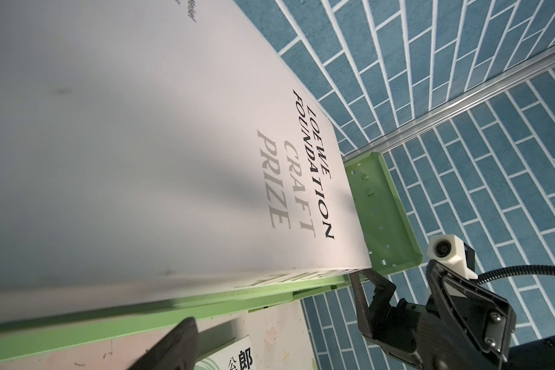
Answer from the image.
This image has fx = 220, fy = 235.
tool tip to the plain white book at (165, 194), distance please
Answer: About 71 millimetres from the plain white book at (165, 194).
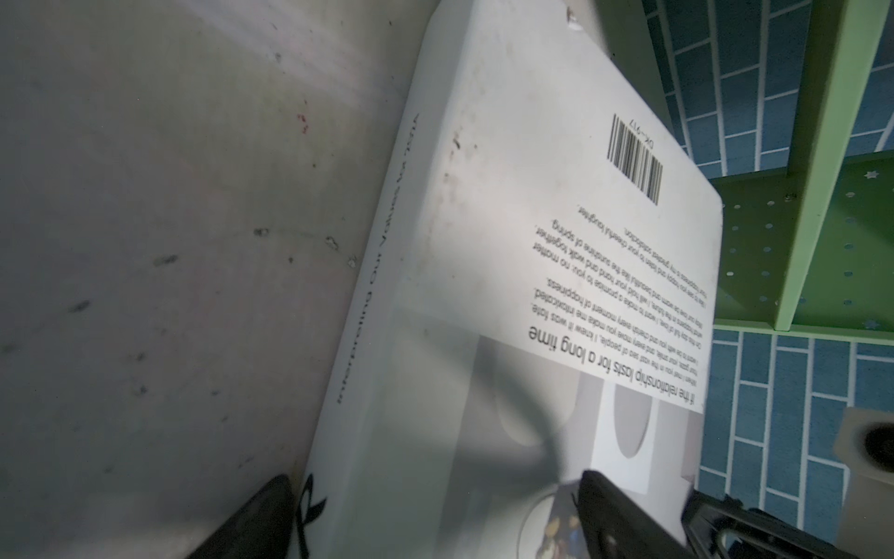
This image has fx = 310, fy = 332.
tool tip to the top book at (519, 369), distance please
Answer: About 42 millimetres from the top book at (519, 369).
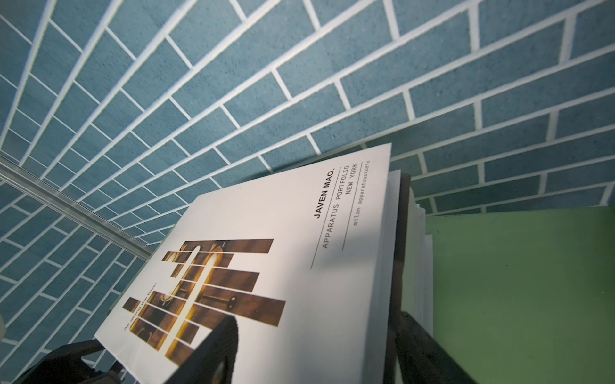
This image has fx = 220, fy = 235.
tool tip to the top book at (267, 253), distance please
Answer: About 69 millimetres from the top book at (267, 253).
